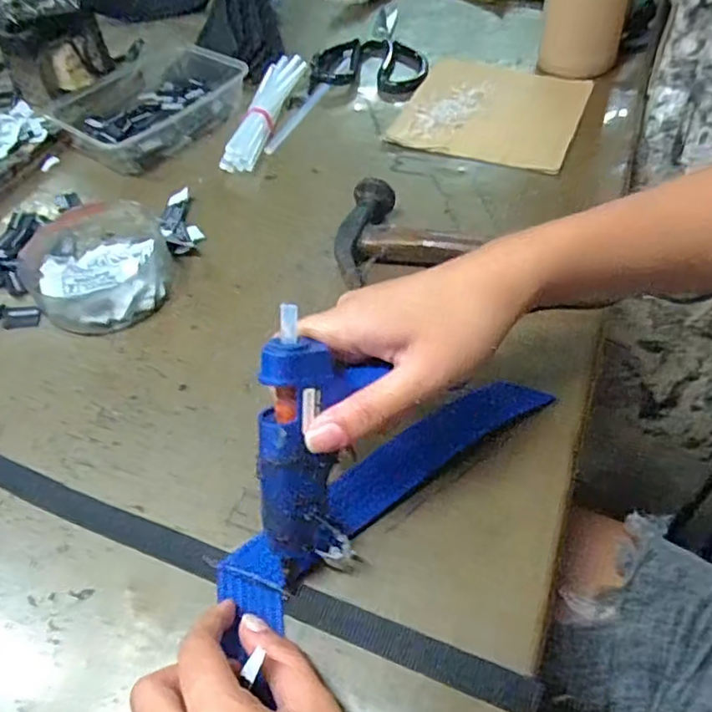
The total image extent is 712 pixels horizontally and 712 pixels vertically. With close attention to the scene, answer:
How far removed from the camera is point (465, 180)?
20.63 inches

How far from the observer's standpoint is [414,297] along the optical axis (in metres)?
0.275

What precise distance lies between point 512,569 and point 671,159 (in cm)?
46.5

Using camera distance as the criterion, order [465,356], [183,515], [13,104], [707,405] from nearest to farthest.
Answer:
1. [465,356]
2. [183,515]
3. [13,104]
4. [707,405]

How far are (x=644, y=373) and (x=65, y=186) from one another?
2.149 ft

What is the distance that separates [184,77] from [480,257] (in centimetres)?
51.1

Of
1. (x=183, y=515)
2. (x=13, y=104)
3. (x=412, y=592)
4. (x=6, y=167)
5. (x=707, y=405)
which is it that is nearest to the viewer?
(x=412, y=592)

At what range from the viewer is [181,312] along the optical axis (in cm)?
44.3

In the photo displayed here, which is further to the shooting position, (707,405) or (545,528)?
(707,405)

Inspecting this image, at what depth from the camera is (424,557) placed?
317 millimetres

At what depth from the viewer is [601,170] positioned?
522 millimetres

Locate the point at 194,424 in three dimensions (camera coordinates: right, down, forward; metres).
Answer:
(-0.099, 0.042, 0.378)

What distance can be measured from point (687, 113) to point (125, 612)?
0.587 meters

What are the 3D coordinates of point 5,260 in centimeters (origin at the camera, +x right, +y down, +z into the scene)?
(-27.1, -7.4, 47.9)

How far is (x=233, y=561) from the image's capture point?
315mm

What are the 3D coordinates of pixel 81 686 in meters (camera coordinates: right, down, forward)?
(-0.127, 0.153, 0.286)

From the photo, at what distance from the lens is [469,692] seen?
0.275 meters

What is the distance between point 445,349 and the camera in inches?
10.59

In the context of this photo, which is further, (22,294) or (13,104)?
(13,104)

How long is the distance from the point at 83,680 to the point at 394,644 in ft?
0.476

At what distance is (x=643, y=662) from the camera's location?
410mm

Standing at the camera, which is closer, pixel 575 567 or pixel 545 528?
pixel 545 528

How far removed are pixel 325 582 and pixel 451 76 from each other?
516 mm
